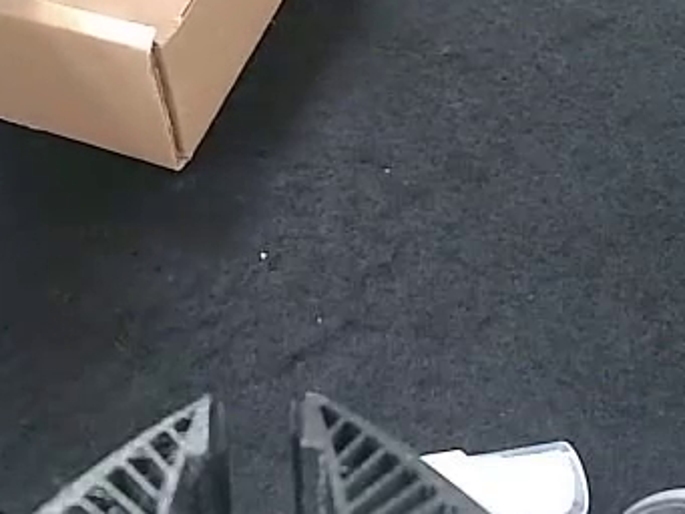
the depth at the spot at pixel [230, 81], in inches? 11.2
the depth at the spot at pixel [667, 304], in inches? 9.7
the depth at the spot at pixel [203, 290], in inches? 9.8
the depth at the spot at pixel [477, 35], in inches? 11.7
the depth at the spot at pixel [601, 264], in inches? 9.9
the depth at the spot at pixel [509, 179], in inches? 10.5
